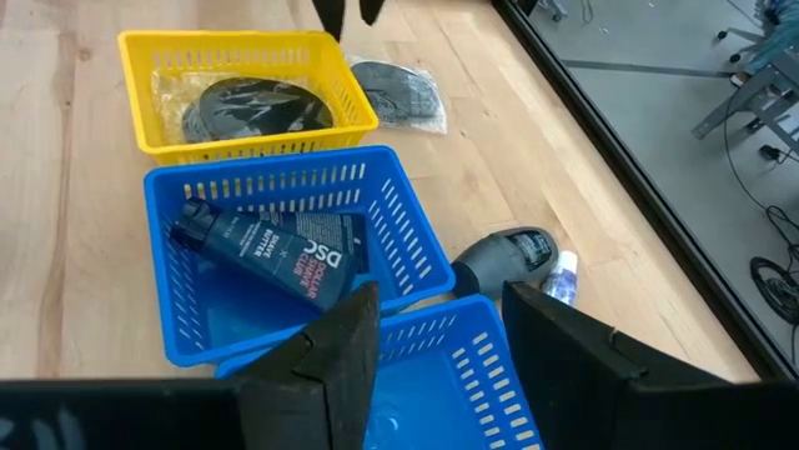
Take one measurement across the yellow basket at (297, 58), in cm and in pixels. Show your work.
True span ≈ 15.0 cm
Edge pixels: (130, 99), (357, 83)
Span in the image = √((357 − 130)² + (99 − 83)²) = 228 px
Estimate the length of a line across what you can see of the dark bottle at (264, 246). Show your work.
True span ≈ 2.9 cm
Edge pixels: (253, 273), (274, 226)
Span in the image = √((274 − 253)² + (273 − 226)²) = 51 px
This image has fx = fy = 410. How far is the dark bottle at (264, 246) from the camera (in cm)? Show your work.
Depth = focal length × true span / span in the image = 410 × 2.9 / 51 = 23.3 cm
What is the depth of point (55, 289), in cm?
22.7
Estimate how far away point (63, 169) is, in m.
0.266
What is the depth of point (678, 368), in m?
0.061
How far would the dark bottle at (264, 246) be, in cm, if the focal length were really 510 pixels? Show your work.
Depth = focal length × true span / span in the image = 510 × 2.9 / 51 = 29.0 cm
